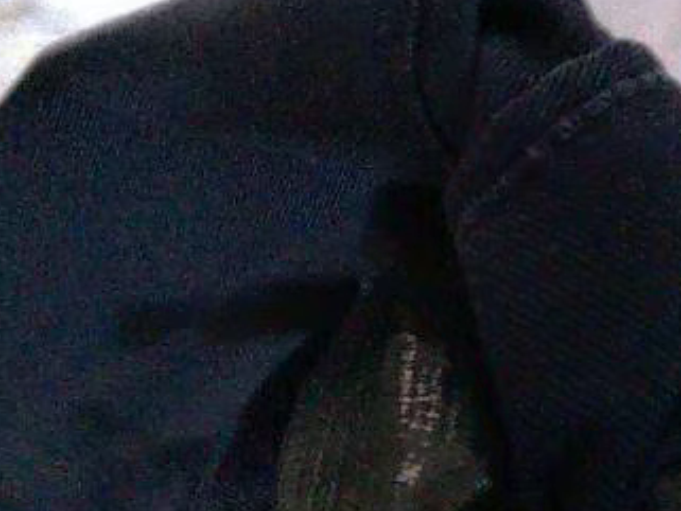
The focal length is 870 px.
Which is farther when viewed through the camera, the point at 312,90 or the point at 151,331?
the point at 151,331

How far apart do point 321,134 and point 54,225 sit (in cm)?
4.1

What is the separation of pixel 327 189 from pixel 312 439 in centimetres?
3.4

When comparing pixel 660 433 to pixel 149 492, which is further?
pixel 149 492

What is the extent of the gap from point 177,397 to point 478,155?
0.061 metres

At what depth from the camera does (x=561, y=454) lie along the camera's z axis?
0.061m

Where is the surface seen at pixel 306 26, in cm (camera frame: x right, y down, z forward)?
(-0.3, -2.2, 8.3)

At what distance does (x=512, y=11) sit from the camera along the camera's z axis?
0.249ft

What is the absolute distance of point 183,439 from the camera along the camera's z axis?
4.38 inches

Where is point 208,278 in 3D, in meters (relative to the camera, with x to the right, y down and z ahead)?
(-0.015, 0.002, 0.106)

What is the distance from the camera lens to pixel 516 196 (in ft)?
0.200

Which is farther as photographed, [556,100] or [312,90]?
[312,90]

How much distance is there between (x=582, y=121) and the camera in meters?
0.058

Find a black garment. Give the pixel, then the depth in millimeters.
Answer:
(293,287), 101 millimeters

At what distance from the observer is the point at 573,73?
0.062 meters

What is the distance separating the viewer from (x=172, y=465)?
0.112 metres

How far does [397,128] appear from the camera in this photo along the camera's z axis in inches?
3.11

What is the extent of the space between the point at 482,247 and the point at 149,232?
0.055m
